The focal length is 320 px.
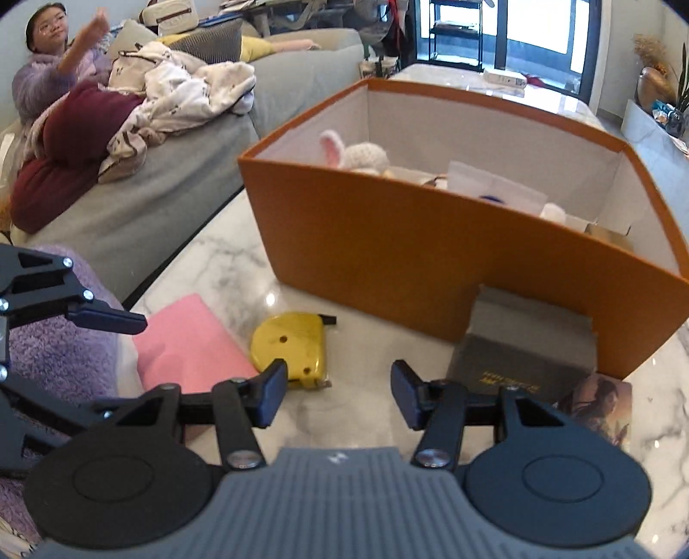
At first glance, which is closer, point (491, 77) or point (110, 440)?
point (110, 440)

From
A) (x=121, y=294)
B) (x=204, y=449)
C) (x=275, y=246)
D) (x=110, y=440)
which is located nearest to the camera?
(x=110, y=440)

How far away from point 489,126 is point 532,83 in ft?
2.677

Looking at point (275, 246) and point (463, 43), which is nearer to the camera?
point (275, 246)

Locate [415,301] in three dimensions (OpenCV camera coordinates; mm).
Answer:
(49, 7, 208)

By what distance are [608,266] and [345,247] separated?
155mm

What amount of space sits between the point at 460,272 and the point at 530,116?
21.6cm

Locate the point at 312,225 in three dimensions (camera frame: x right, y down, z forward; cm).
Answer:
(-1.8, -4.1, 20.3)

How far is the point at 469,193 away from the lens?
0.168 meters

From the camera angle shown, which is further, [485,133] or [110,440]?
[485,133]

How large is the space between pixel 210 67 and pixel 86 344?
948 mm

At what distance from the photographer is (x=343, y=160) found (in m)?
0.256

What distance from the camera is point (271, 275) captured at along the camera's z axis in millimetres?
280

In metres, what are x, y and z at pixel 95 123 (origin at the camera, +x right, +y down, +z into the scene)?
(-0.534, -0.365, 0.479)

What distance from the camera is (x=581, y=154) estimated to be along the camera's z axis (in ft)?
0.788

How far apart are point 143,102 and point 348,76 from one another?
956 mm

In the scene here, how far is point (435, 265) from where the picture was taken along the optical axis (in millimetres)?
177

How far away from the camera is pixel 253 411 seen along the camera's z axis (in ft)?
0.298

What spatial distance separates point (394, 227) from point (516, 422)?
12.7 cm

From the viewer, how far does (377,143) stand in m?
0.359

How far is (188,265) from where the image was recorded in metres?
0.301

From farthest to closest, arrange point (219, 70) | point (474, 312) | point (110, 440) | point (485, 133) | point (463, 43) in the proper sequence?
point (463, 43) > point (219, 70) > point (485, 133) > point (474, 312) > point (110, 440)

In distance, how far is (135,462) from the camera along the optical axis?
0.047m
